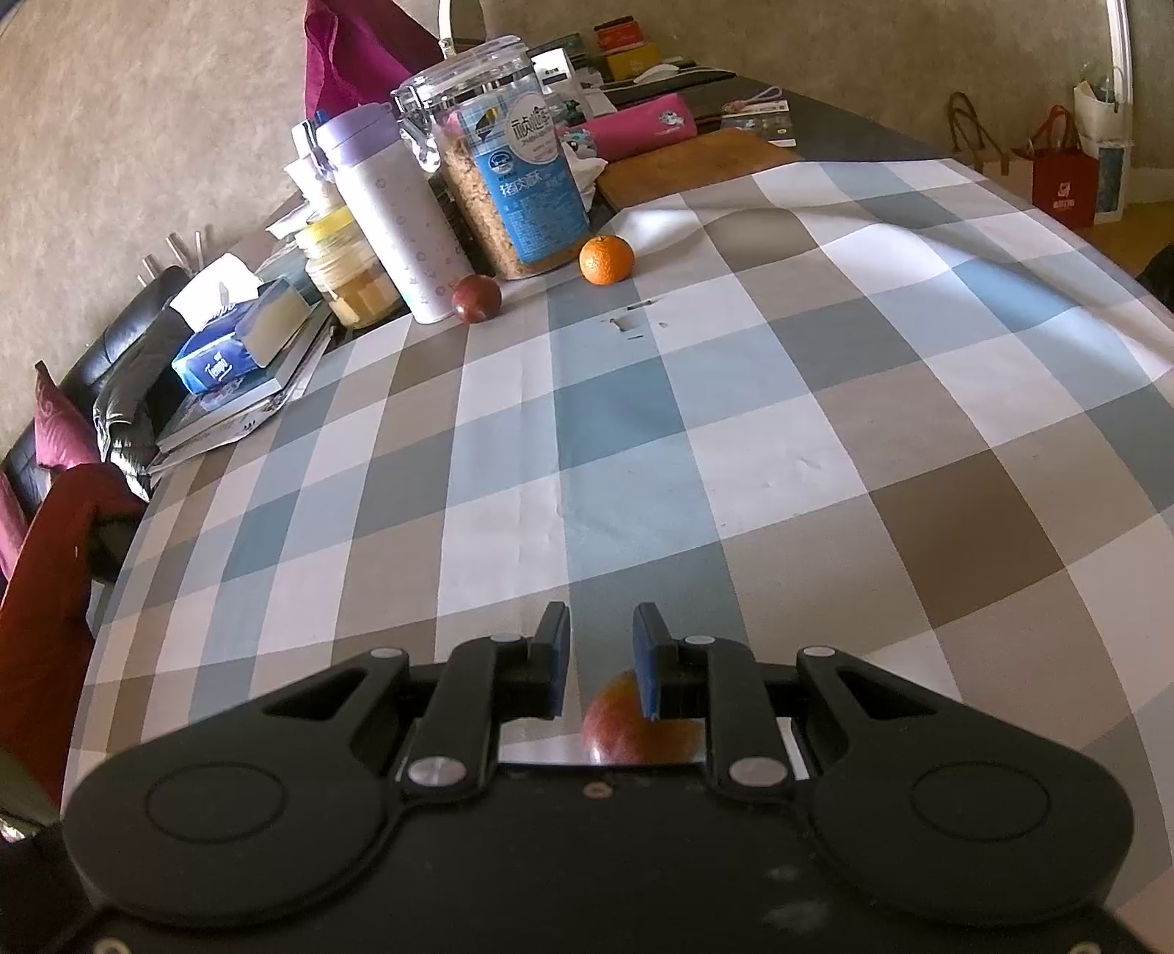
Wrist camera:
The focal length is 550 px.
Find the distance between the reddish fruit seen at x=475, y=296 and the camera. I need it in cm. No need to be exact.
About 37 cm from the camera.
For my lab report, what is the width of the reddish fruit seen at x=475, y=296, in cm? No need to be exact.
It measures about 3 cm.
